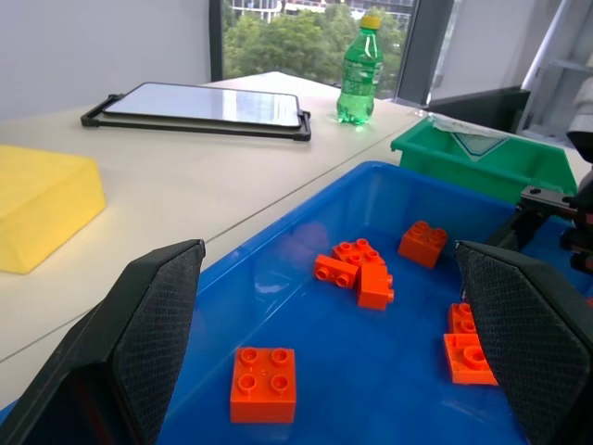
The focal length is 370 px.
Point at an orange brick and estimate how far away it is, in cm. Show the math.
Location: (264, 375)
Edge pixels: (233, 384), (295, 386)
Size in the image = √((295 - 233)² + (386 - 384)²) = 62 px
Physical size ≈ 3.0 cm
Depth = focal length · physical size / size in the image = 370 · 3.0 / 62 = 17.9 cm
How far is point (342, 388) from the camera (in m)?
0.20
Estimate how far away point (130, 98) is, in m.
0.57
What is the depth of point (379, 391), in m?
0.20
